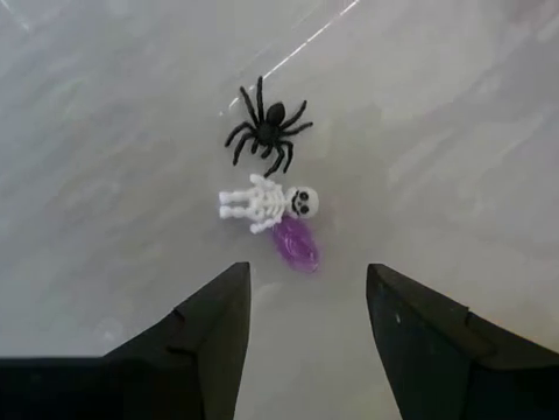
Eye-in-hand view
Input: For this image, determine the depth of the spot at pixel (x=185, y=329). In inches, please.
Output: 2.6 in
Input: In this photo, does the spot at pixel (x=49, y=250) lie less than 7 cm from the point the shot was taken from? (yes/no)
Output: no
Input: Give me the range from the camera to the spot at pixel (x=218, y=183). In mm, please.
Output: 136 mm
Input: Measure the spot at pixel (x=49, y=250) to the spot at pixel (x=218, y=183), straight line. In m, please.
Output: 0.061 m
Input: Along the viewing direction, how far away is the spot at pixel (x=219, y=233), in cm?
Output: 13.9 cm
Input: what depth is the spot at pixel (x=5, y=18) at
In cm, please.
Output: 11.6 cm
